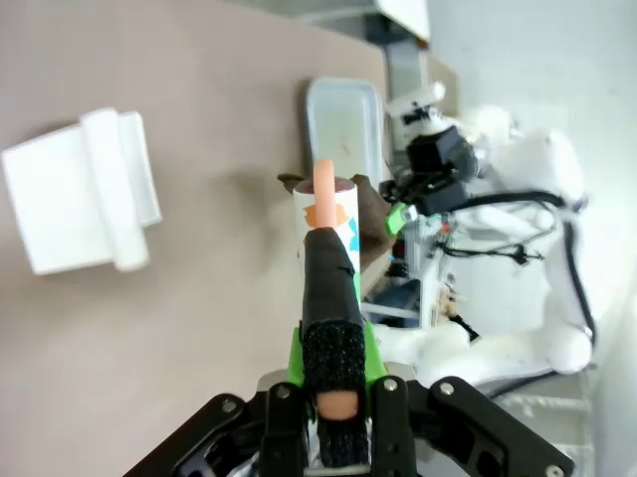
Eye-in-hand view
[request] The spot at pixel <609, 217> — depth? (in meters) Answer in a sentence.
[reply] The z-distance from the camera to the spot at pixel <609, 217> is 2.747m.
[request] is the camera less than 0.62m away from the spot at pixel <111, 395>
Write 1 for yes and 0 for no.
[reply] 1
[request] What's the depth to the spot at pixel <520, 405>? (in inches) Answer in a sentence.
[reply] The spot at pixel <520, 405> appears at a camera distance of 120.8in.
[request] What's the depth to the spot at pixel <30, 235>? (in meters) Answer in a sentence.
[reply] The spot at pixel <30, 235> sits 0.212m from the camera.
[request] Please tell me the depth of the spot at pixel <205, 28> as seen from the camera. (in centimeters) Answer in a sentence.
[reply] In camera coordinates, the spot at pixel <205, 28> has a depth of 34.1cm.
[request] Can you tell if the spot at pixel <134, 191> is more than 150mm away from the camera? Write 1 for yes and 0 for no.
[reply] 1
